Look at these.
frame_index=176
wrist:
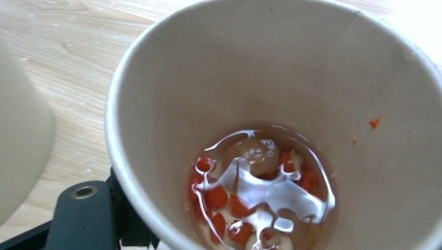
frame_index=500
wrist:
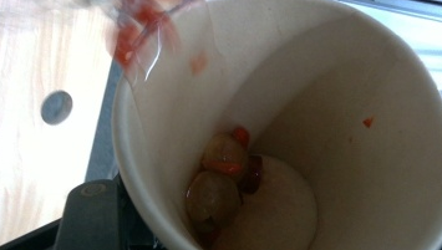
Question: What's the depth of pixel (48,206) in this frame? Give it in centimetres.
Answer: 42.9 centimetres from the camera.

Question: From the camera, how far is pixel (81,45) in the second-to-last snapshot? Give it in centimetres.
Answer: Close to 21.7 centimetres.

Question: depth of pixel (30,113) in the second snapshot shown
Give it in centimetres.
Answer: The camera is 35.2 centimetres from pixel (30,113) in the second snapshot shown.

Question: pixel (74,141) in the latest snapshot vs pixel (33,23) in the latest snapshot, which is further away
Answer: Pixel (74,141) in the latest snapshot is deeper.

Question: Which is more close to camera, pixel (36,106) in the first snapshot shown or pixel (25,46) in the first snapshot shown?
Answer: It looks like pixel (36,106) in the first snapshot shown is nearer.

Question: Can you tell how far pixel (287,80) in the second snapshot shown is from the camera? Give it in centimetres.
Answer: The depth is 12.0 centimetres.

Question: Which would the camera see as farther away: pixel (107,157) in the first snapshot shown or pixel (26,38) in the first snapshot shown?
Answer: Pixel (26,38) in the first snapshot shown is the more distant one.

